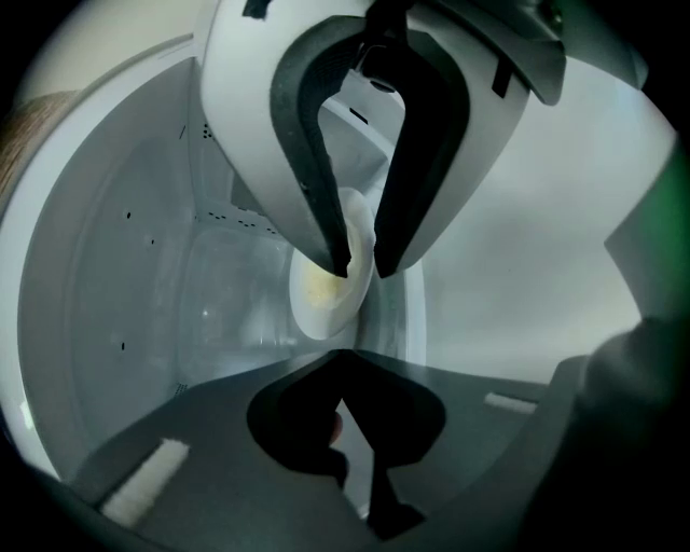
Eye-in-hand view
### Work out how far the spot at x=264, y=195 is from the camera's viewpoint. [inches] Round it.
2 inches

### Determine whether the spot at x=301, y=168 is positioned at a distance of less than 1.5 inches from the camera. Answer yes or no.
no

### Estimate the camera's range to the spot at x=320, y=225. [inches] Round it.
3 inches

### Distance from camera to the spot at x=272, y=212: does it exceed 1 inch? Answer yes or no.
yes

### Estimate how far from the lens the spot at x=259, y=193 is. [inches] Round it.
2 inches

